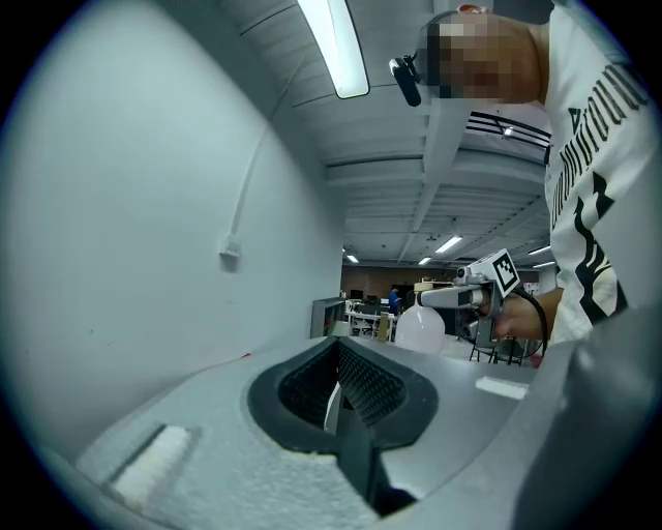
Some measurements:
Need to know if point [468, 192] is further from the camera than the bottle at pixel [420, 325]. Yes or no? Yes.
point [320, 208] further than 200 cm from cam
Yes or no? No.
